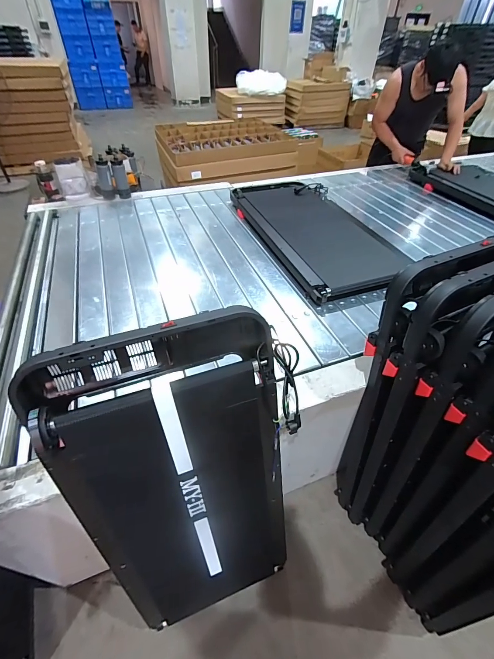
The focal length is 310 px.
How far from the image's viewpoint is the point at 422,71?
1741 mm

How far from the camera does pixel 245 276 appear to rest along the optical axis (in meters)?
1.244

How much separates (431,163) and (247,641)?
260.9 cm

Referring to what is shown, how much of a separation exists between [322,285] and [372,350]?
390 millimetres

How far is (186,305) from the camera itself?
113.4cm

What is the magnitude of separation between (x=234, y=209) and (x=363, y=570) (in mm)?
1708

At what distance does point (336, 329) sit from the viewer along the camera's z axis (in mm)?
1042

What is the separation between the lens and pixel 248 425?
709 mm

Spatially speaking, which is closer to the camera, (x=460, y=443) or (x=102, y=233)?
(x=460, y=443)

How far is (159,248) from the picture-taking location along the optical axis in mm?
1426

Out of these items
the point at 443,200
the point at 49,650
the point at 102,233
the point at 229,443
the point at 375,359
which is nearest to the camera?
the point at 229,443

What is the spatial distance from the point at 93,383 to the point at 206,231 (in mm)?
1114

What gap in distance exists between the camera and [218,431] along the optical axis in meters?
0.692

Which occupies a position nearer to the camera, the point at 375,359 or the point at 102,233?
the point at 375,359

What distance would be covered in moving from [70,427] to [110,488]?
7.99 inches

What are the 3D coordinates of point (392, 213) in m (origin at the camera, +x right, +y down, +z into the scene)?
(0.792, -0.635, 1.679)

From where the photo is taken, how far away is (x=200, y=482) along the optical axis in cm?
76.1

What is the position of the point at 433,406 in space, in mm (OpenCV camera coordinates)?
(429, 178, 708)

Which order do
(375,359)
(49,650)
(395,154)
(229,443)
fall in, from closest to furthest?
(229,443)
(375,359)
(49,650)
(395,154)

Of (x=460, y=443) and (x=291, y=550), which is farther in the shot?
(x=291, y=550)

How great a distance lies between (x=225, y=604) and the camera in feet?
3.302

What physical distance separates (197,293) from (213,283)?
0.290ft

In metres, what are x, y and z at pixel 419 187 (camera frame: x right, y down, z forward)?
(1.077, -0.886, 1.924)
